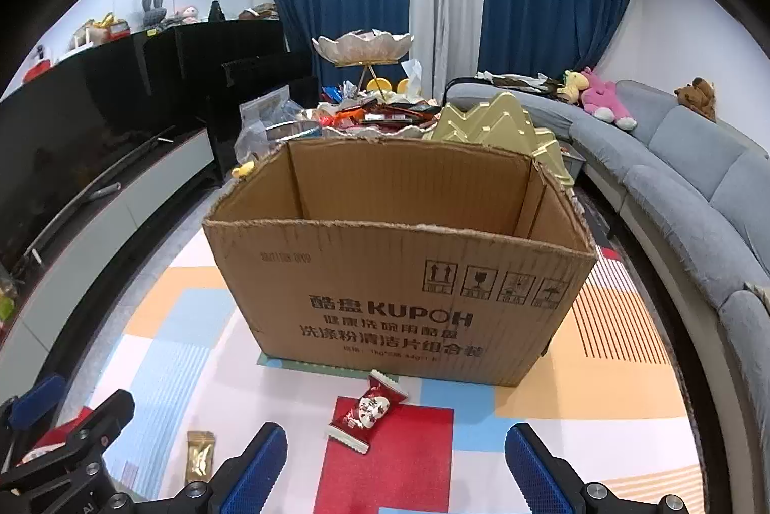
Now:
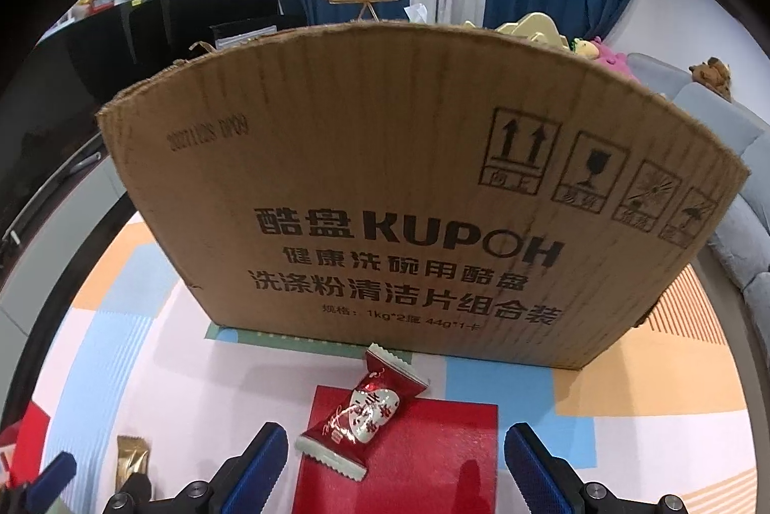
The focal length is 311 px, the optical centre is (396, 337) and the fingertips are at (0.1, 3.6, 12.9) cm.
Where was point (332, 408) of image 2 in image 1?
[347, 408]
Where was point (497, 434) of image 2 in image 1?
[453, 426]
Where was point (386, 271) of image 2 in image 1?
[380, 329]
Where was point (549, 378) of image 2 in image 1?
[492, 391]
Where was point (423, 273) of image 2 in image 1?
[400, 330]
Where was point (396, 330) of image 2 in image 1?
[388, 361]
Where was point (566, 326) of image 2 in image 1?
[491, 358]
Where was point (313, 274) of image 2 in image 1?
[339, 329]
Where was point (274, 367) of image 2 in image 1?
[308, 384]
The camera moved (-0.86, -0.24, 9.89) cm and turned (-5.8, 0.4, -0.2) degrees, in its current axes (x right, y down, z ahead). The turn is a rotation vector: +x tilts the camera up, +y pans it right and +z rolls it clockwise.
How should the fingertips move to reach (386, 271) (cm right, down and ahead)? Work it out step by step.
Match in image 1: (380, 329)
Lens distortion: small
Corrected for the turn = (380, 329) rotated by (5.8, -0.4, 0.2) degrees = (378, 297)
Parallax in y = 297 − 271 = 26 px
Pixels from centre = 297 − 337 = -40 px
Depth = (focal length × move down − pixels from centre × move ahead) ÷ parallax = (311 × (-0.24) − (-40) × 9.89) ÷ 26 = (-74.64 − (-395.6)) ÷ 26 = 320.96 ÷ 26 = 12.3 cm
Right of the camera = (x − centre x) × depth ÷ focal length = (386 − 396) × 12.3 ÷ 311 = -0.4 cm
Down from the camera = (y − centre y) × depth ÷ focal length = (271 − 337) × 12.3 ÷ 311 = -2.6 cm
From the fingertips = (right, down, depth) − fingertips = (-0.4, -2.6, 12.3) − (0.1, 3.6, 12.9) = (-0.5, -6.2, -0.6) cm
Between the fingers? no
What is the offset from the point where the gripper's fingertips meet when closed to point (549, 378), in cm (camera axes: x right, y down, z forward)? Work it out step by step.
Match in image 1: (492, 391)
Lens distortion: too large to triangulate
Estimated depth ≈ 16.6 cm
Right of the camera ≈ 9.0 cm
Down from the camera ≈ 2.4 cm
From the fingertips = (right, down, depth) − fingertips = (9.0, 2.4, 16.6) − (0.1, 3.6, 12.9) = (8.9, -1.2, 3.7) cm
Between the fingers? no
